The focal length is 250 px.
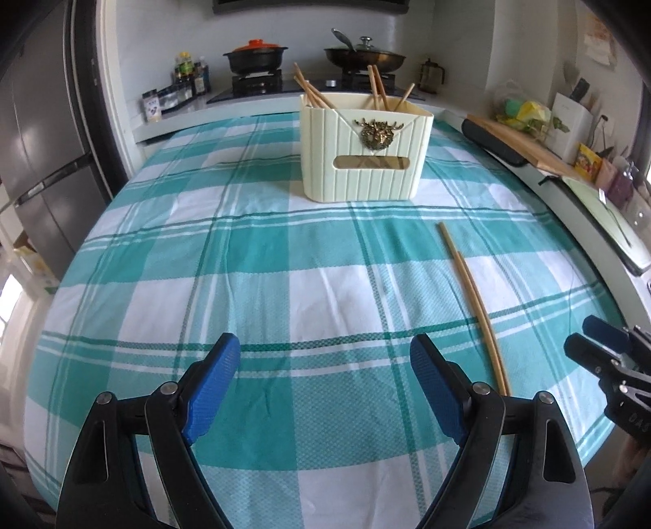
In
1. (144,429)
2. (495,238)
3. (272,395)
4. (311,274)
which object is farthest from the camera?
(495,238)

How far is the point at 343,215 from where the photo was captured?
301mm

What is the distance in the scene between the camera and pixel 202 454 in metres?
0.126

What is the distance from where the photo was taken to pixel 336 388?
0.168 meters

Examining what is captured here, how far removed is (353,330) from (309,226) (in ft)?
0.452

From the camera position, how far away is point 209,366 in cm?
8.7

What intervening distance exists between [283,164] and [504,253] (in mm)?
367

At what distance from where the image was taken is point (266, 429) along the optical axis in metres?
0.145

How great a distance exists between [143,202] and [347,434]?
0.436 meters

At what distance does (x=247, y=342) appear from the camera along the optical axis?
19.2 cm

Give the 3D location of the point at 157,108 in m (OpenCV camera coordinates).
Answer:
(-0.556, -0.540, 0.571)

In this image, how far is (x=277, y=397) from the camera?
16.2cm

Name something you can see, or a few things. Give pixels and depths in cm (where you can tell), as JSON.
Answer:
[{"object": "cream ribbed holder", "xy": [364, 155], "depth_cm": 27.3}, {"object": "lidded pan", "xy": [364, 55], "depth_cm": 63.2}, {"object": "black pot", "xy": [255, 57]}]

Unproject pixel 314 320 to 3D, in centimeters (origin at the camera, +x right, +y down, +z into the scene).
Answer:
(-0.8, 4.2, 20.7)

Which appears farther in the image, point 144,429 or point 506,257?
point 506,257

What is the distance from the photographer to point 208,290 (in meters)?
0.225

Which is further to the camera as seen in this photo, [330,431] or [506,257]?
[506,257]

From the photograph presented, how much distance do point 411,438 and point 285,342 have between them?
12.3 centimetres
